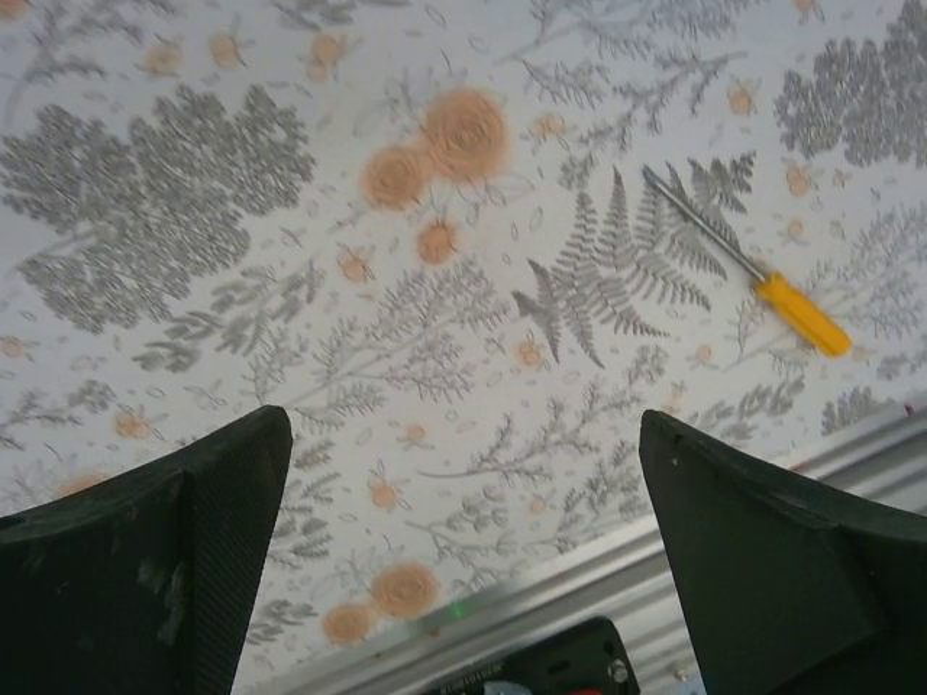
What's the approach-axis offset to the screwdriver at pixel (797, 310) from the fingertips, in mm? 149 mm in the pointing direction.
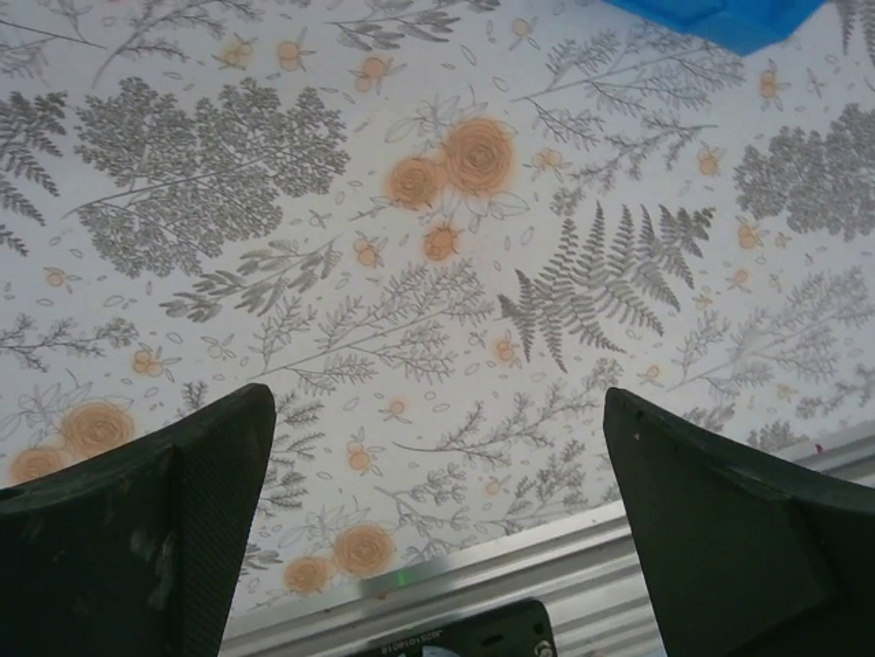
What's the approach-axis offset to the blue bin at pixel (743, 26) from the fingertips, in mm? 227 mm in the pointing direction.
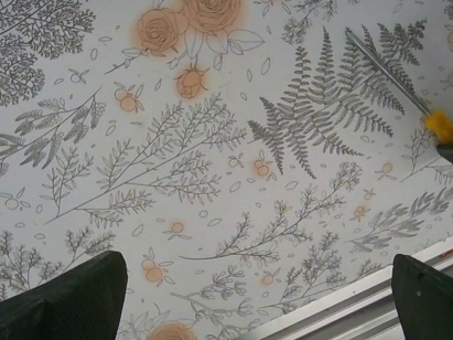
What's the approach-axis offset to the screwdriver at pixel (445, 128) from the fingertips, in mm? 193 mm in the pointing direction.
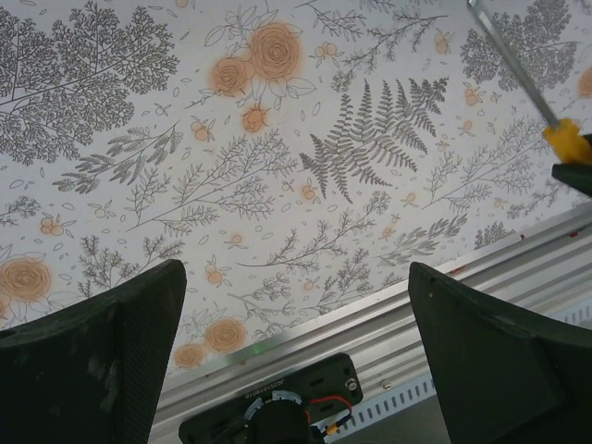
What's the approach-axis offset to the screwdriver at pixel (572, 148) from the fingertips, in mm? 88 mm in the pointing direction.
